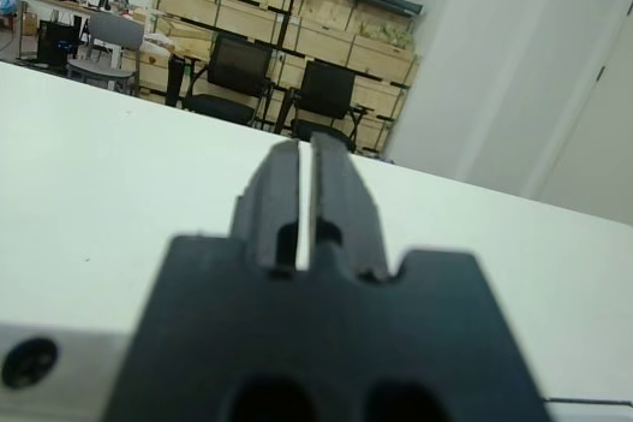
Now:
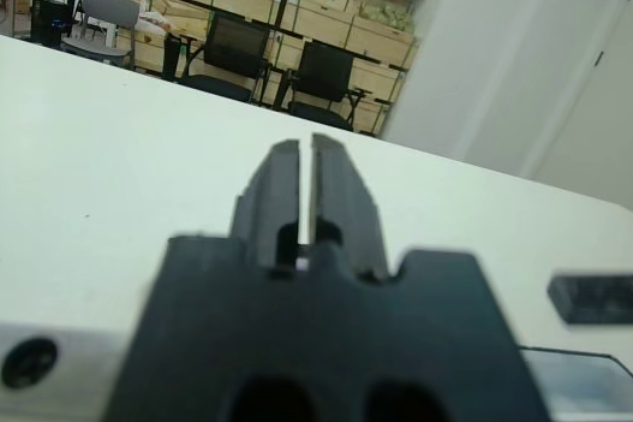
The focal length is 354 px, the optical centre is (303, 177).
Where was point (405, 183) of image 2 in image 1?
[411, 209]
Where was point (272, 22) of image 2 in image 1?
[274, 42]
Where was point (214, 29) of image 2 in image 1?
[217, 49]
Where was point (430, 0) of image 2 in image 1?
[430, 19]
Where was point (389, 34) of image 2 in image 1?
[390, 52]
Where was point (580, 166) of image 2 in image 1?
[585, 181]
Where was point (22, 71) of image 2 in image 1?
[26, 101]
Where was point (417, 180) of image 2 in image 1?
[423, 206]
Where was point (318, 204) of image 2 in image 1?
on the gripper
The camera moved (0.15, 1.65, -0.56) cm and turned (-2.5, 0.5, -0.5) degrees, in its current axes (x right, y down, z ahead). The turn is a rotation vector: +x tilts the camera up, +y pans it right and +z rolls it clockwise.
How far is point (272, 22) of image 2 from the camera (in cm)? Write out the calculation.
In image 1: (274, 42)
Lens distortion: small
Corrected for the turn = (274, 42) rotated by (2.5, -0.5, 0.5) degrees = (272, 24)
Shift in y = 24 - 22 = 2 px, too small to triangulate
Depth by eye ≈ 295.0 cm
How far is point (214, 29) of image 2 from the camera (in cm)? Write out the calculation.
In image 1: (217, 49)
Lens distortion: small
Corrected for the turn = (217, 49) rotated by (2.5, -0.5, 0.5) degrees = (213, 30)
Shift in x = 213 - 214 = -1 px, too small to triangulate
Depth by eye ≈ 270.7 cm
